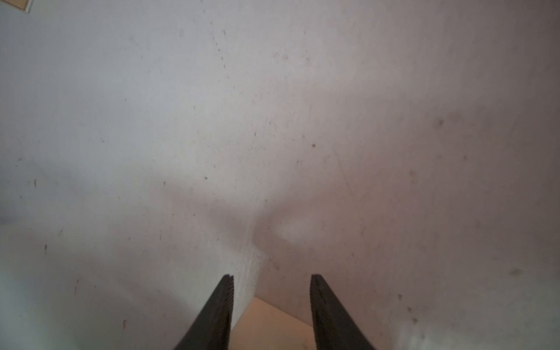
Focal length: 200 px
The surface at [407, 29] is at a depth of 8.6 centimetres.
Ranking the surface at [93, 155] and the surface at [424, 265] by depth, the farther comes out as the surface at [93, 155].
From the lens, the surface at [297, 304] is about 11.3 centimetres away.
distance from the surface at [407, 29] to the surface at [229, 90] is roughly 9.0 centimetres
